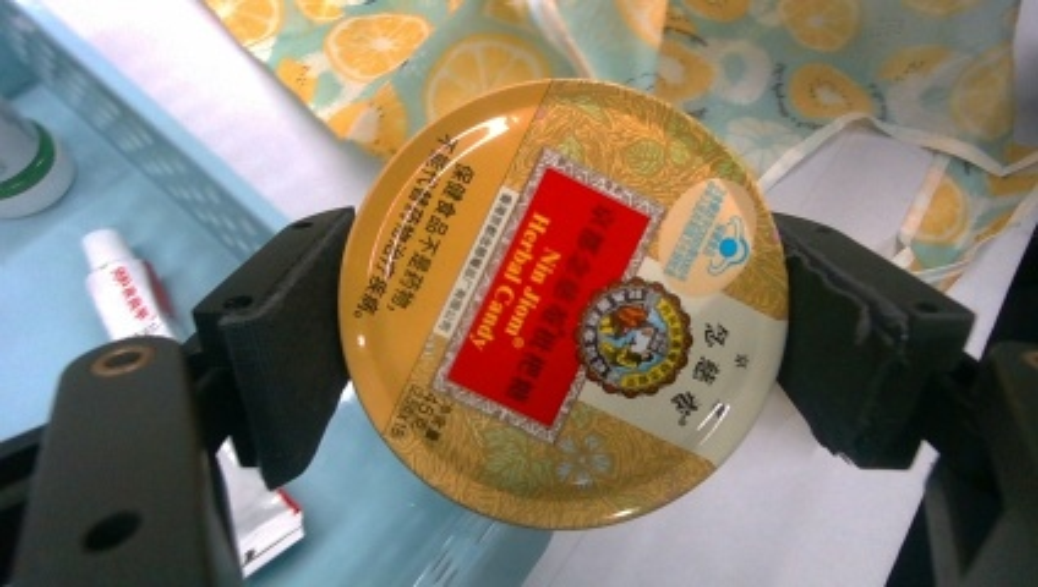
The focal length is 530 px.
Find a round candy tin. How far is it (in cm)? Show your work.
Location: (564, 277)
Edges: (341, 304), (787, 304)
Size in the image = 787 − 341 = 446 px
Physical size ≈ 6.5 cm
Distance = focal length × physical size ÷ size in the image = 530 × 6.5 ÷ 446 = 7.7 cm
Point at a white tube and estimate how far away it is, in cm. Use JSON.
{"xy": [121, 287], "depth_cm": 18.7}
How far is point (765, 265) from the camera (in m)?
0.078
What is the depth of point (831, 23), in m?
0.315
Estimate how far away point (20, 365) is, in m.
0.193
